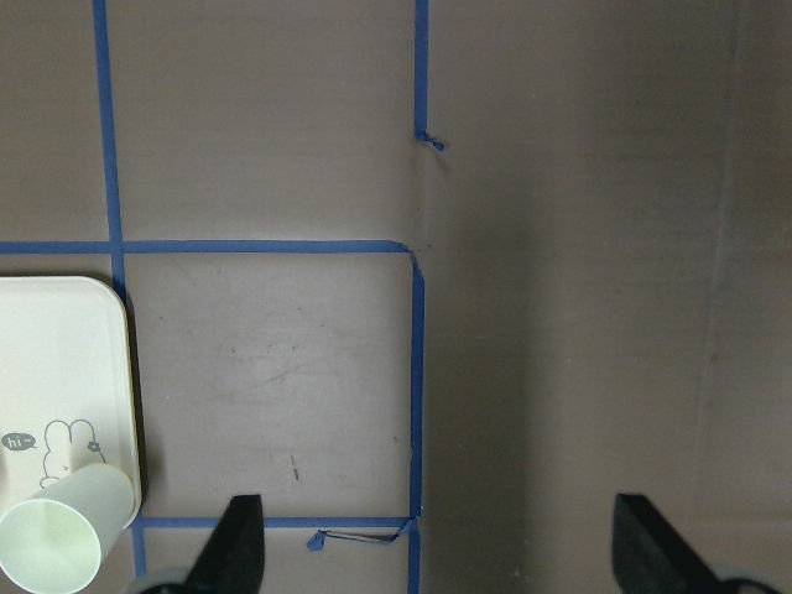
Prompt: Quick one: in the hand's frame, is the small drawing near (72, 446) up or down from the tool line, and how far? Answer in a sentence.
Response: The TCP, moving up or down in the gripper's frame to center on the small drawing near (72, 446), needs to go 102 mm down.

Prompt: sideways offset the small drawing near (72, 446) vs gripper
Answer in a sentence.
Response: Measured sideways from the fingers, the position of the small drawing near (72, 446) is 290 mm to the left.

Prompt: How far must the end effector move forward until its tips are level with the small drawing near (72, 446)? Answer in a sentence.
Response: Along the gripper's pointing direction, the small drawing near (72, 446) lies ahead of the fingertips by 310 mm.

